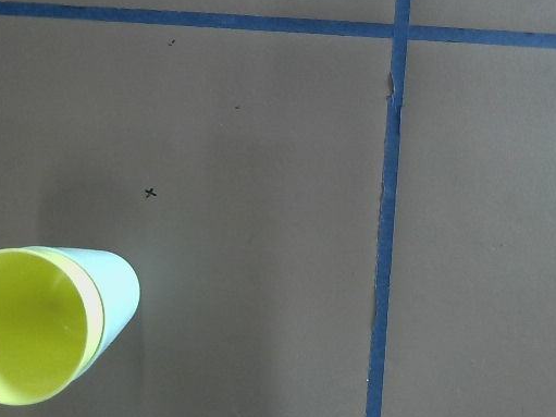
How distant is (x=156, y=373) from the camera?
35.6cm

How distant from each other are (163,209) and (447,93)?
0.700ft

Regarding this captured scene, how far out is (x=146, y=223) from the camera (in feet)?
1.166

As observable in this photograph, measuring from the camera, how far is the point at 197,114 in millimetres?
352

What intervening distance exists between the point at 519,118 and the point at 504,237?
8.3 cm

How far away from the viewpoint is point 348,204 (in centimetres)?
34.7

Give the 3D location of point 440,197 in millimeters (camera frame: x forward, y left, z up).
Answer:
(343, -112, 8)

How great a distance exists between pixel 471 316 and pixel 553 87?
6.60 inches

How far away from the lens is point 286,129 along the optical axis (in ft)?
1.144

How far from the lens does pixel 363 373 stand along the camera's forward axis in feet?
1.140

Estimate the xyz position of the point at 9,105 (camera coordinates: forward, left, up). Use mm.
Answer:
(360, 189, 73)

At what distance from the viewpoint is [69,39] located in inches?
14.06

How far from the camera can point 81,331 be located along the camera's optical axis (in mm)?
347

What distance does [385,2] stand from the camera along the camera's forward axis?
0.343m

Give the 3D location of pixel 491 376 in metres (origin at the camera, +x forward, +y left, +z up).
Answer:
(0.343, -0.146, -0.115)

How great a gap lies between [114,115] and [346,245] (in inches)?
7.30

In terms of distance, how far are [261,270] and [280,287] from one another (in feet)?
0.058

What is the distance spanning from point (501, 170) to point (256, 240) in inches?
6.92
